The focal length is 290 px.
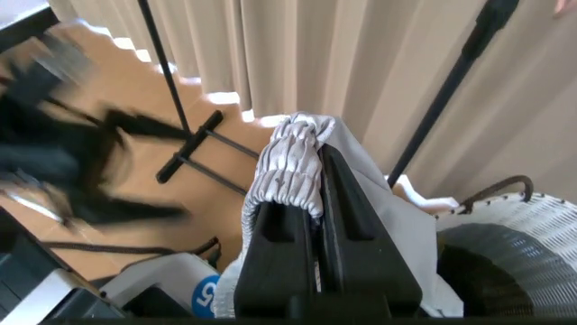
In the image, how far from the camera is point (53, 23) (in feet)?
5.510

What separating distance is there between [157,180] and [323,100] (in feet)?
2.213

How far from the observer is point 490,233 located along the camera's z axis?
758 mm

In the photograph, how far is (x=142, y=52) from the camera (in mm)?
1298

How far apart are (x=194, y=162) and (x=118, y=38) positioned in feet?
2.407

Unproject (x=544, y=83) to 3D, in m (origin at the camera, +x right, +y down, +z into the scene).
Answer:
(0.613, -0.190, 0.691)

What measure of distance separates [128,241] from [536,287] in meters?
1.196

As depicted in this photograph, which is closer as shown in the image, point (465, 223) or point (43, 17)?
point (465, 223)

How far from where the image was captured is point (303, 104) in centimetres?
108.9

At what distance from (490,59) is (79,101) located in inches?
59.24

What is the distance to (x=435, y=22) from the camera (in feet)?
2.222

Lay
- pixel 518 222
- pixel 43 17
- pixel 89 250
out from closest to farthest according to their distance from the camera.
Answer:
1. pixel 518 222
2. pixel 89 250
3. pixel 43 17

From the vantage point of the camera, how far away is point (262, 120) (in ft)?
3.988

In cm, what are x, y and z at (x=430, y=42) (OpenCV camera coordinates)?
(35.4, -29.8, 72.0)

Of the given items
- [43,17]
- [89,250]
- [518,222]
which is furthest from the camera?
[43,17]

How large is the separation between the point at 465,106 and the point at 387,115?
0.736 feet

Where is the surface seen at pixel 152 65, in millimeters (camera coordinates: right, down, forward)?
(-624, -455, 1354)

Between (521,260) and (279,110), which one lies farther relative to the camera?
(279,110)

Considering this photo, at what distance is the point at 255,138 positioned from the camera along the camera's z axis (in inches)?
46.17

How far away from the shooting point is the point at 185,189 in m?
1.072

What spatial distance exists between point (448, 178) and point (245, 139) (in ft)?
2.484

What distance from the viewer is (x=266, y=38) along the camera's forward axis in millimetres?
915

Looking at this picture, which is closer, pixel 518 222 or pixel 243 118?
pixel 518 222
